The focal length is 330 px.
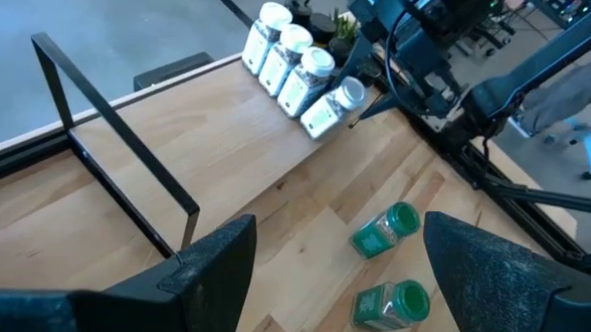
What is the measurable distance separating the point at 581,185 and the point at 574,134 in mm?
521

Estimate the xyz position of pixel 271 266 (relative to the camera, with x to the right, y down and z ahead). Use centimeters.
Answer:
(-3.1, 13.3, 43.1)

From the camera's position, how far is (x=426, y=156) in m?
0.67

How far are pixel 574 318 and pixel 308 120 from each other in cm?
44.5

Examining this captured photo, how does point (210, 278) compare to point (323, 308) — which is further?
point (323, 308)

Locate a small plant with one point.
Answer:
(341, 25)

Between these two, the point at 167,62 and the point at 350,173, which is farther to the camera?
the point at 167,62

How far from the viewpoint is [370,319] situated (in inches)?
15.47

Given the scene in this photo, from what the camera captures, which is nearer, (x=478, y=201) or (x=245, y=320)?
(x=245, y=320)

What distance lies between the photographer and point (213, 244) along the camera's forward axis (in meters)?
0.08

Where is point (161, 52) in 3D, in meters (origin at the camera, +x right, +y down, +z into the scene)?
(-0.642, -0.542, 1.583)

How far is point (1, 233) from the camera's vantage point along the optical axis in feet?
1.13

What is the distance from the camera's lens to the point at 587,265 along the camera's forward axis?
0.61 m

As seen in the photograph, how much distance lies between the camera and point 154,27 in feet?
5.42

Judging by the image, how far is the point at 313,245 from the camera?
469mm

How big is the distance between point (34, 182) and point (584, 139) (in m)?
3.53

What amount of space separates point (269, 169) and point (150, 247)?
17.7 cm

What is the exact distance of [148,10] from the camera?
1.70 metres
